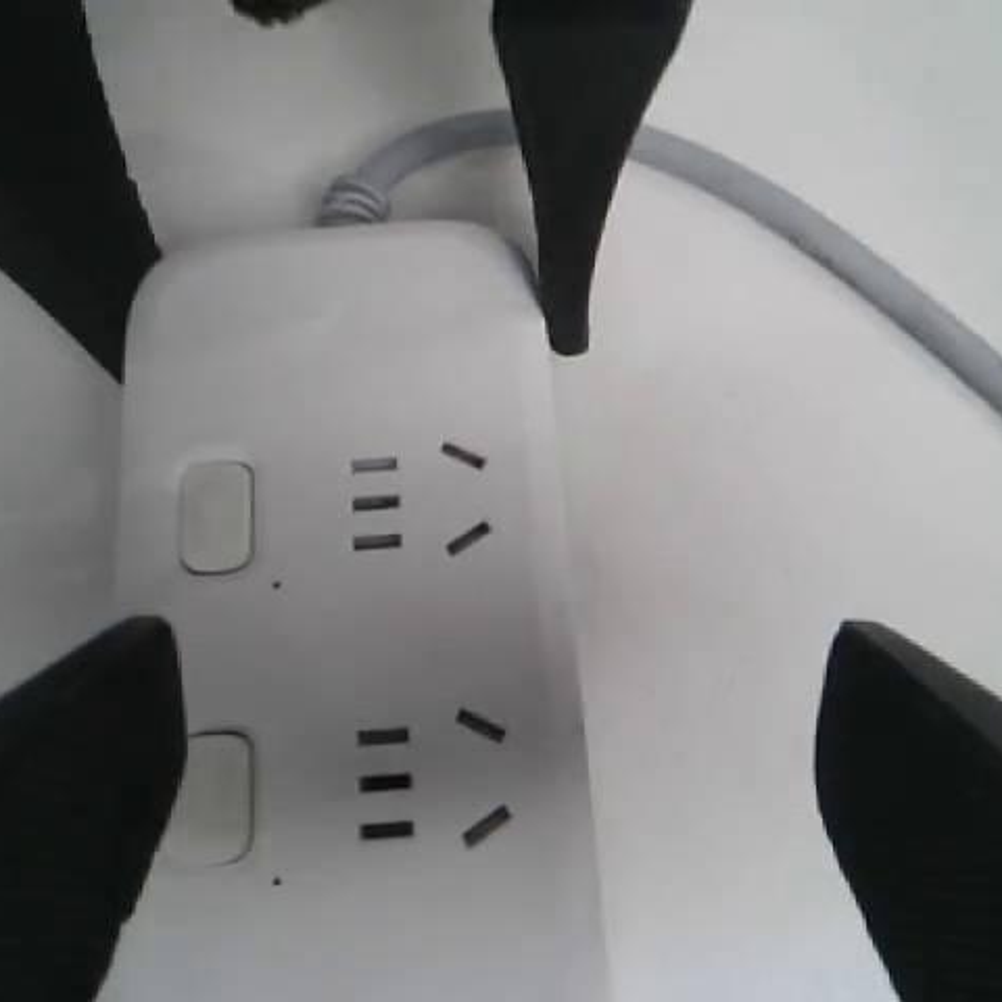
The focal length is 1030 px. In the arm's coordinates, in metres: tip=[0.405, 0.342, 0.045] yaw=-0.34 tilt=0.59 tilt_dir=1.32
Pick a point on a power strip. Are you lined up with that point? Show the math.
Power strip: at (364, 629)
Where the gripper would land: (504, 736)
Error right in the image ≈ -0.021 m
Error up in the image ≈ 0.016 m
Image right, in the arm's axes = (cos(yaw), sin(yaw)) = (cos(-0.34), sin(-0.34)) = (0.943, -0.333)
Image up, in the arm's axes = (-sin(yaw), cos(yaw)) = (0.333, 0.943)
Move = error right * image right + error up * image up = -0.021 * (0.943, -0.333) + 0.016 * (0.333, 0.943) = (-0.014, 0.022) m
New position = tip + move = (0.405, 0.342) + (-0.014, 0.022) = (0.391, 0.364) m
Length of the move = sqrt((-0.014)^2 + 0.022^2) = 0.026 m
Lined up (within 0.02 m)? 0.026 >= 0.02, so no
